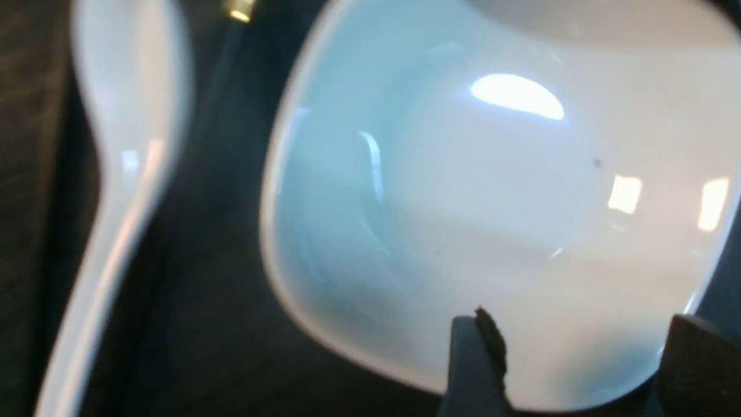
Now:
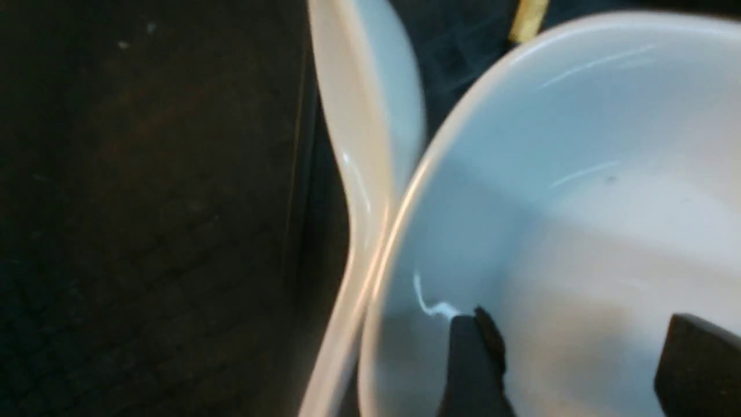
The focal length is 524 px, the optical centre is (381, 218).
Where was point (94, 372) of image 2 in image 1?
out of view
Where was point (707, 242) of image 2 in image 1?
[396, 179]
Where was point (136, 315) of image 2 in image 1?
out of view
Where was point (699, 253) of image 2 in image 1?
[391, 188]
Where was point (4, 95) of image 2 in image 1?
out of view
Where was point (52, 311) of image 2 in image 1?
out of view
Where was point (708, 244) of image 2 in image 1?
[397, 181]
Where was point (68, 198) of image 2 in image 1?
out of view
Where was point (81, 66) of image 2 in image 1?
out of view
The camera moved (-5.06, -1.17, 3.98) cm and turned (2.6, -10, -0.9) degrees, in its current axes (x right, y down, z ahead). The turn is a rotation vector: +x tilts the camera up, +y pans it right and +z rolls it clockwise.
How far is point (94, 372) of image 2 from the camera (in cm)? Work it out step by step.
Match in image 1: out of view, so can't triangulate
Depth ~ 18.4 cm
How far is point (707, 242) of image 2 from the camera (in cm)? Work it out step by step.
Match in image 1: (396, 179)
Lens distortion: small
Corrected for the turn = (396, 179) rotated by (-2.6, 10, 0.9) degrees = (489, 203)
Shift in x = 489 - 707 = -218 px
Pixels from centre = 489 - 381 = 108 px
Depth = (focal length * move right - pixels from centre * move ahead) / shift = (524 * (-5.06) - 108 * 3.98) / (-218) = (-2651.44 - 429.84) / (-218) = -3081.28 / (-218) = 14.1 cm
